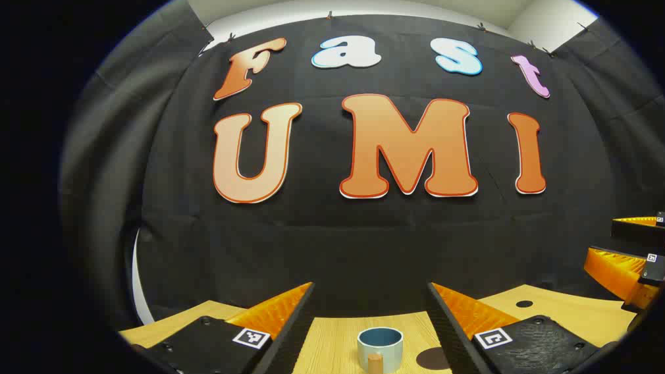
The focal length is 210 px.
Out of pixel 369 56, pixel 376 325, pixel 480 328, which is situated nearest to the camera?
pixel 480 328

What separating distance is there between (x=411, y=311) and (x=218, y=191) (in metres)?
0.706

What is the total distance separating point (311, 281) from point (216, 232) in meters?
0.339

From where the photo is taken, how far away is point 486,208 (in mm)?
475

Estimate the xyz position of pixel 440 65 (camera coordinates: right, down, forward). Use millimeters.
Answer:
(356, -505, 562)

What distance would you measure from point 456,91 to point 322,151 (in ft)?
1.556

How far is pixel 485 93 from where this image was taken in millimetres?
505

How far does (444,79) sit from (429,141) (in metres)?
0.281

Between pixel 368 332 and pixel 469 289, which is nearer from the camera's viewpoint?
pixel 368 332

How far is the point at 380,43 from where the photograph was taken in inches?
22.76

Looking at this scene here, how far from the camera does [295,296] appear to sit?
0.381 feet

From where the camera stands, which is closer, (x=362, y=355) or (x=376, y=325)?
(x=362, y=355)

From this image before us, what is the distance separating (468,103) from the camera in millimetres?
509

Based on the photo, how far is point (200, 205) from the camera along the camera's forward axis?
59.2cm

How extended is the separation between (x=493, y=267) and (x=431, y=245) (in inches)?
9.49

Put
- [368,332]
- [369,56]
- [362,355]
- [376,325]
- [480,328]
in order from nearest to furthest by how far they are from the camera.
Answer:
[480,328]
[362,355]
[368,332]
[376,325]
[369,56]

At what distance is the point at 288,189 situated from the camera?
55.2 centimetres

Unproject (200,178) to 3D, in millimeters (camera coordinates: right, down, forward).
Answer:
(-441, -38, 599)

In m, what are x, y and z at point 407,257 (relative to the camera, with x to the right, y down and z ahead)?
(0.193, 0.210, 0.499)

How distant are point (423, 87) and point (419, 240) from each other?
1.703 ft

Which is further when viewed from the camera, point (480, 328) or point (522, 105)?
point (522, 105)

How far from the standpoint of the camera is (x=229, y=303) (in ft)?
1.826

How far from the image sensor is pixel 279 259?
1.781 feet
